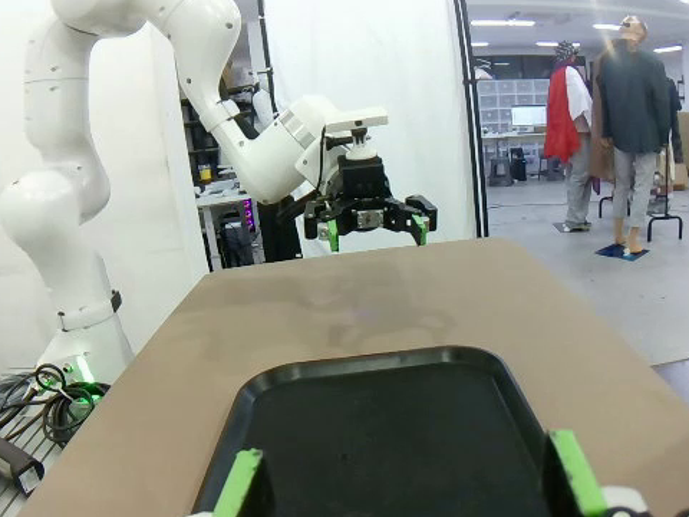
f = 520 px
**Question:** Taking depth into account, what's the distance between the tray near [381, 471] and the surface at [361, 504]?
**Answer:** 1.5 inches.

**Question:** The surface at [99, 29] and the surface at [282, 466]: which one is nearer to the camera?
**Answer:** The surface at [282, 466].

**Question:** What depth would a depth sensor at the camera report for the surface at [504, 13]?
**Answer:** 218.8 inches.

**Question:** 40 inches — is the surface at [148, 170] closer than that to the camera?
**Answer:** No.

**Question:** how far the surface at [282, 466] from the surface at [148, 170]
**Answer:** 60.0 inches.

